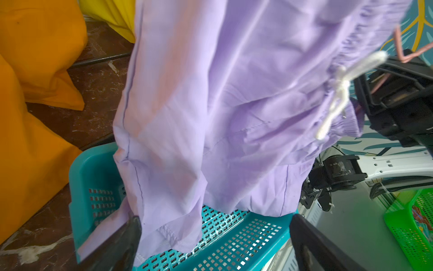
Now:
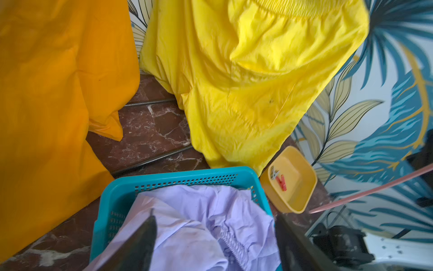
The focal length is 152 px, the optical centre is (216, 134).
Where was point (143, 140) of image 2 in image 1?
[113, 104]
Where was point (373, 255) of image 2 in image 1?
[365, 173]
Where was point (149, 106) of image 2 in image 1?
[109, 62]
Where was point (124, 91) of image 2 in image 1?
[66, 41]
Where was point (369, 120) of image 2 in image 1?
hidden
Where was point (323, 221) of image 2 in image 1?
[317, 157]
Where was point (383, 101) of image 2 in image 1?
hidden
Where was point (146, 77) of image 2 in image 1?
[95, 25]
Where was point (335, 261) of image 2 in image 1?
[329, 188]
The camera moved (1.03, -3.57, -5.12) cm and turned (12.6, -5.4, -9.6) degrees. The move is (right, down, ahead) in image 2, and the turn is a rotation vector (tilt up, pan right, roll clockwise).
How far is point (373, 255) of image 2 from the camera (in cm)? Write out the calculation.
In image 1: (365, 173)
Lens distortion: small, but non-square pixels can throw off triangulation
Estimated depth ≈ 37.8 cm
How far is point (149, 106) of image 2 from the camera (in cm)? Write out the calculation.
In image 1: (109, 62)
Lens distortion: small, but non-square pixels can throw off triangulation
Estimated depth ≈ 51.2 cm
